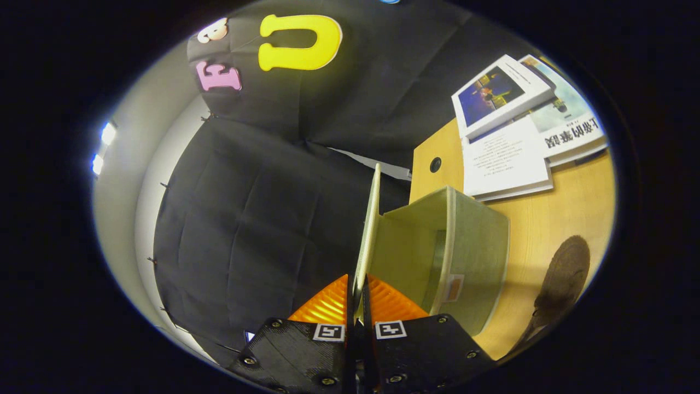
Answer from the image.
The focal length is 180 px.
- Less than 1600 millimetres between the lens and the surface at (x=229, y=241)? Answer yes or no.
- Yes.
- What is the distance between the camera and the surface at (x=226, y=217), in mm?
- Roughly 795 millimetres.
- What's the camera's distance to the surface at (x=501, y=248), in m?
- About 0.216 metres.
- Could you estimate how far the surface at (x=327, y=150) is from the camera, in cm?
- I'd say 99.5 centimetres.
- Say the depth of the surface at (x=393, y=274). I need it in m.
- 0.346 metres from the camera.
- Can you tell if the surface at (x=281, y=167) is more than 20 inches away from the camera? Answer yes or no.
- Yes.
